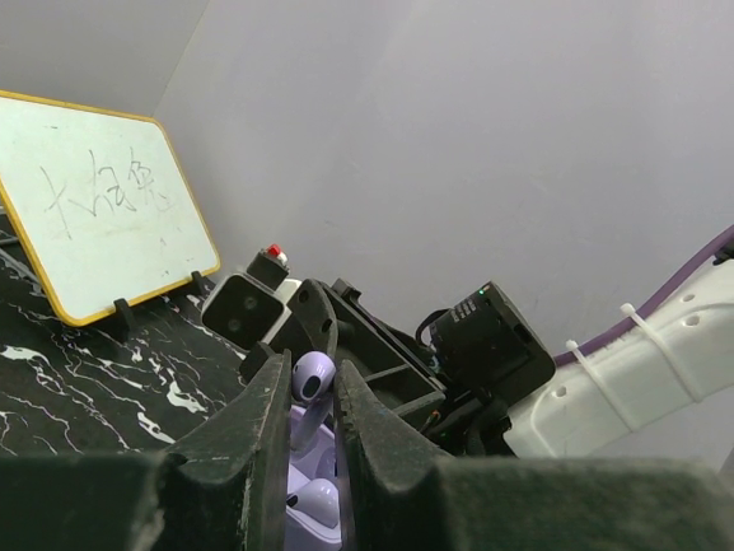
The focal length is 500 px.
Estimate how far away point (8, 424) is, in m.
0.340
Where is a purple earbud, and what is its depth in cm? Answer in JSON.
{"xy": [314, 372], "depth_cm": 13.8}
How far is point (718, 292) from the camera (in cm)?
28.8
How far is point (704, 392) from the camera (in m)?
0.295
